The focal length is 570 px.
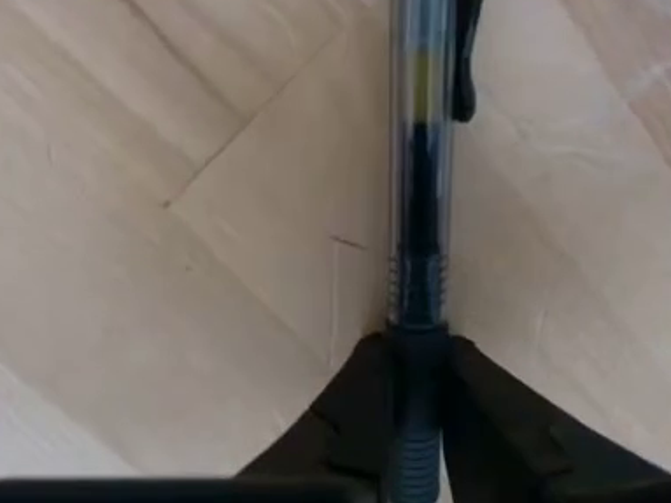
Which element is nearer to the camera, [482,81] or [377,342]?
[482,81]

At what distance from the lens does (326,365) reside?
4.29 inches

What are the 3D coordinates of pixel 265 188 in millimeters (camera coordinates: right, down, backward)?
(-12, -11, -96)

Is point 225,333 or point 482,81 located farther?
point 225,333

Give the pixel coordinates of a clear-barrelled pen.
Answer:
[417,155]

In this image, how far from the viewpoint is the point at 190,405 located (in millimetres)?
112

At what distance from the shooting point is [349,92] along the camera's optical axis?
0.09 metres

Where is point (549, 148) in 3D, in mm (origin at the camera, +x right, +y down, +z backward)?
(33, -16, -87)

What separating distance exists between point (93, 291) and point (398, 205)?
56mm

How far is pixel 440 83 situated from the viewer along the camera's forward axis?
8.3cm

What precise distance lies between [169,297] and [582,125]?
7.5 cm

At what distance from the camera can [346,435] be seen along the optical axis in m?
0.07

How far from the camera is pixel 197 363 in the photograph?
4.26 inches

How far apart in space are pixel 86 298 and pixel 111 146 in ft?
0.09

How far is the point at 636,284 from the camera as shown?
9.5 cm

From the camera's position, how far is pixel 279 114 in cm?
9.2

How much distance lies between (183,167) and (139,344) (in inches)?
1.38

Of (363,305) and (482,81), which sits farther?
(363,305)
